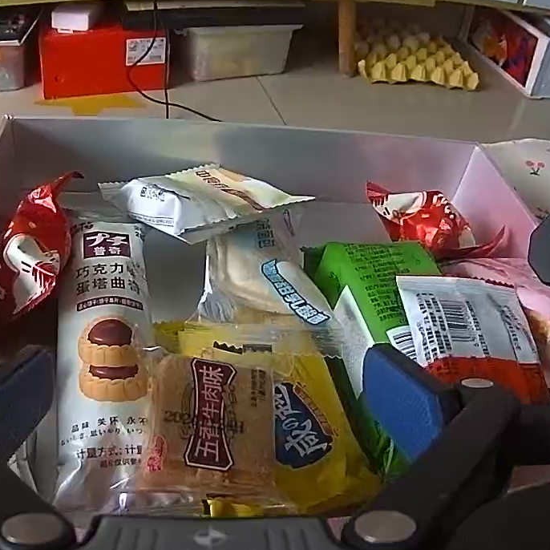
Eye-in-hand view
Getting the red box seen at 107,58 to the green packet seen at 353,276 means moving it which way on screen, right or left?
right
When the green packet is moved to the red box seen at 107,58, is the motion up or down in the image?
up
to bring the green packet to the red box seen at 107,58, closer to camera or farther from camera?
farther
